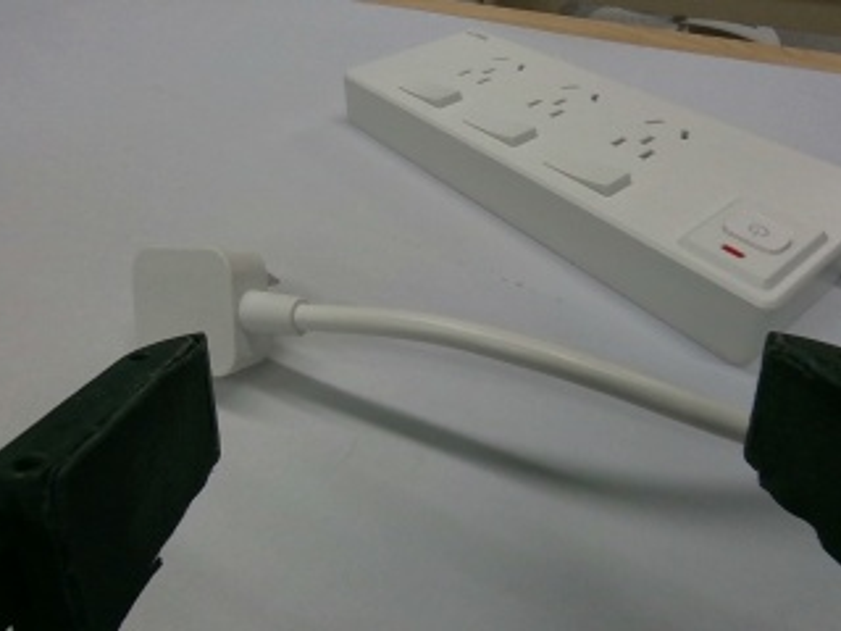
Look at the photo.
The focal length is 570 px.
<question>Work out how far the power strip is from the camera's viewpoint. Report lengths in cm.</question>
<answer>about 18.0 centimeters</answer>
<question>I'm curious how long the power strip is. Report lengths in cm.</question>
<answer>about 21.4 centimeters</answer>
